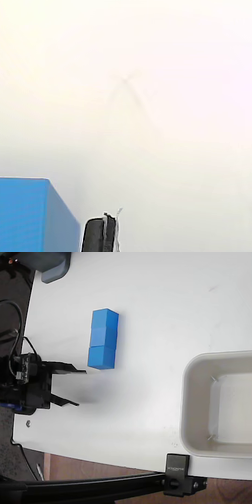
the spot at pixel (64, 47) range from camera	0.24 m
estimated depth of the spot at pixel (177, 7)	0.24 m
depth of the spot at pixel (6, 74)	0.24 m
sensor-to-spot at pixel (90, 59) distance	0.24 m
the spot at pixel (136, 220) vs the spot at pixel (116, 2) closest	The spot at pixel (136, 220)
